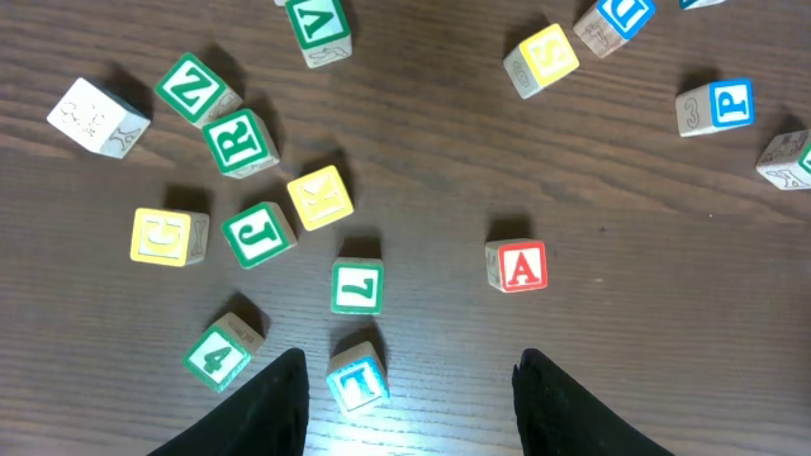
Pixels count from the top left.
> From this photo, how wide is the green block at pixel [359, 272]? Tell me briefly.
Somewhere near 29mm.
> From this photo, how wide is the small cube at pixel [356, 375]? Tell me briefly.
Somewhere near 33mm.
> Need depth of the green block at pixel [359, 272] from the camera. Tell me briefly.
Somewhere near 241mm.
